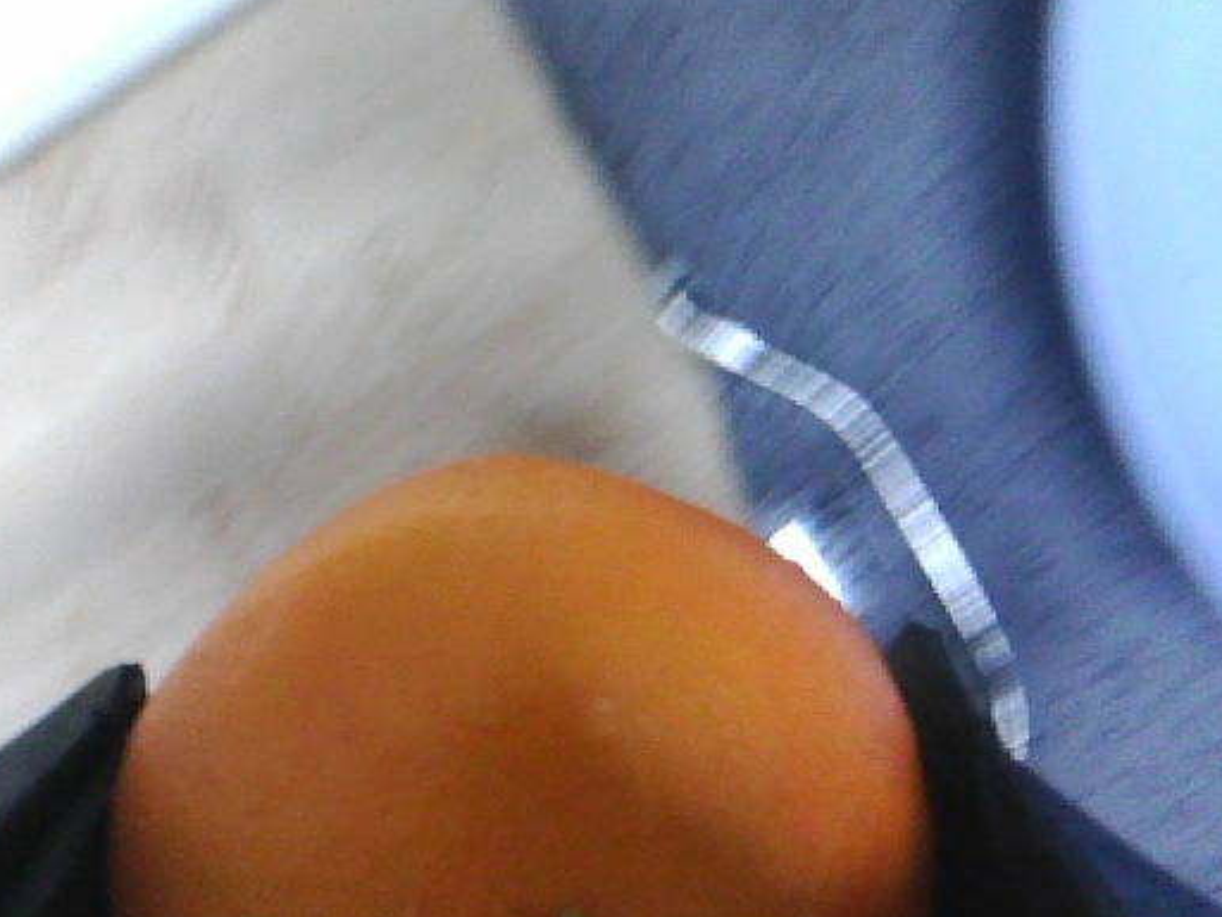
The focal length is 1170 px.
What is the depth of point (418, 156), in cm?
16.9
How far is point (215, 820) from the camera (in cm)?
8.6
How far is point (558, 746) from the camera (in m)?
0.083
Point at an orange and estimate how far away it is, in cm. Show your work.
Position in the image: (532, 701)
Endpoints: (117, 796), (923, 796)
Size in the image = 923 - 117 = 806 px
Real size ~ 6.4 cm
Distance = focal length * real size / size in the image = 1170 * 6.4 / 806 = 9.3 cm
